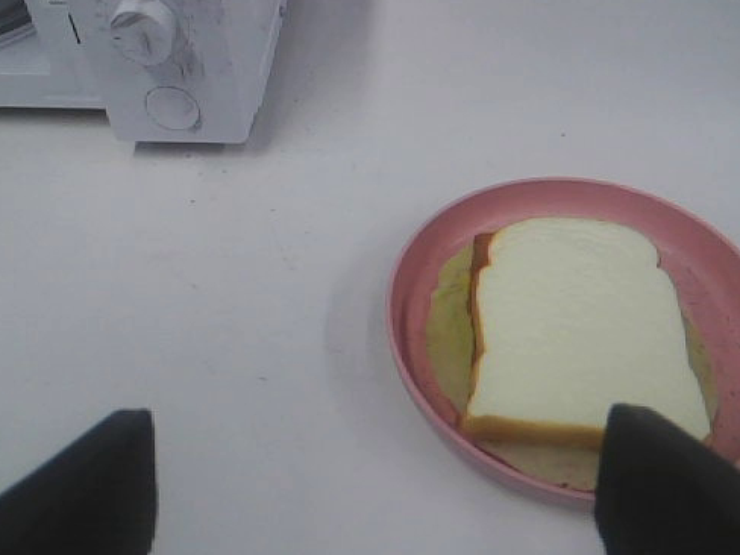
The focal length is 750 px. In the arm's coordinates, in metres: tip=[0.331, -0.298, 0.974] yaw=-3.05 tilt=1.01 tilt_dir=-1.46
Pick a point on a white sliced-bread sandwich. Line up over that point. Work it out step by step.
White sliced-bread sandwich: pixel (578, 326)
Spot straight below the gripper: below the image
Error right in the image ≈ 0.098 m
Error up in the image ≈ 0.151 m
Image right, in the arm's axes = (cos(yaw), sin(yaw)) = (cos(-3.05), sin(-3.05)) = (-0.996, -0.091)
Image up, in the arm's axes = (-sin(yaw), cos(yaw)) = (0.091, -0.996)
Move = error right × image right + error up × image up = 0.098 × (-0.996, -0.091) + 0.151 × (0.091, -0.996) = (-0.084, -0.159) m
Goal = tip + move = (0.331, -0.298) + (-0.084, -0.159) = (0.247, -0.457) m
Distance to move = √((-0.084)² + (-0.159)²) = 0.180 m
Lined up before moving (within 0.02 m)? 0.180 ≥ 0.02, so no
